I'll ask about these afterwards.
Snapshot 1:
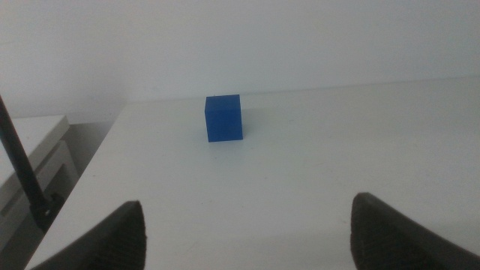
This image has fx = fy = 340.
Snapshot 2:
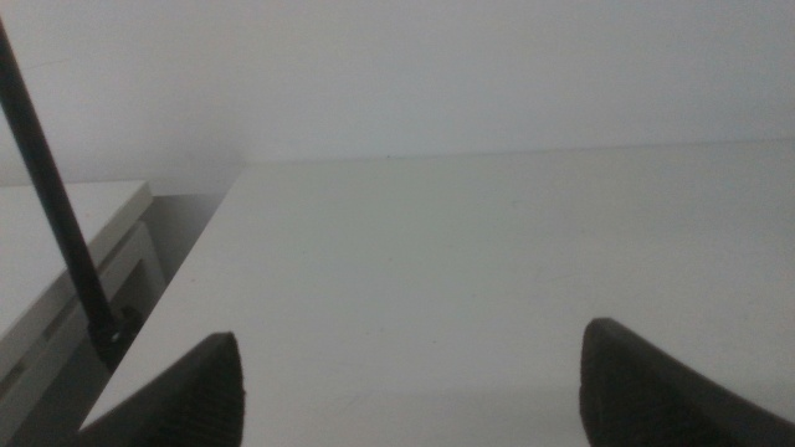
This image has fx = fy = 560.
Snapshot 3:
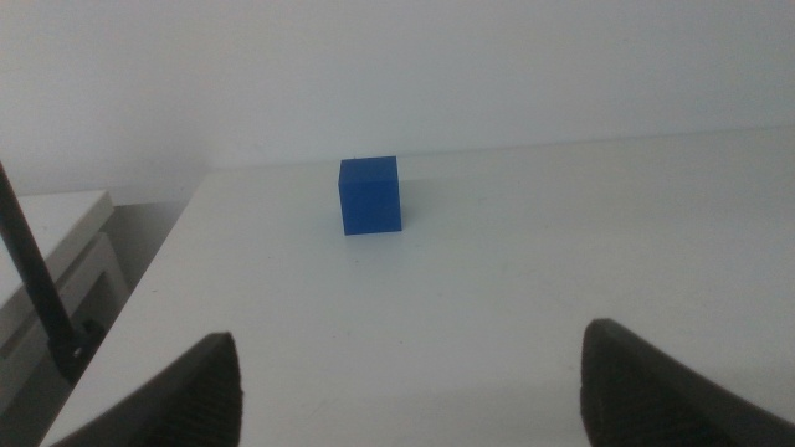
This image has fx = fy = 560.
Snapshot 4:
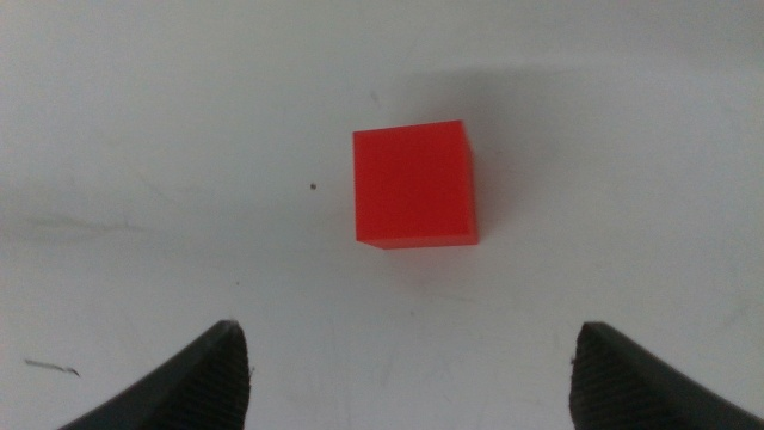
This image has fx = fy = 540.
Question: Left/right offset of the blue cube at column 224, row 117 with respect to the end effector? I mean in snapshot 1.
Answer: Looks like 2.5 cm to the left.

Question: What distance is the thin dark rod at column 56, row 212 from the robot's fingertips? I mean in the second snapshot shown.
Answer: approx 40.9 cm

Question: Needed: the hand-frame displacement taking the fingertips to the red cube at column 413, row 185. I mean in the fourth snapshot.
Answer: To get to the red cube at column 413, row 185: 0.6 cm to the right, 0.4 cm up and 11.5 cm forward.

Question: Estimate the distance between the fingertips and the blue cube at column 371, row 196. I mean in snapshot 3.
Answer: It's 35.8 cm.

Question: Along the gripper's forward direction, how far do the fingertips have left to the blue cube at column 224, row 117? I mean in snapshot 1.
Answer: I'd say 34.9 cm.

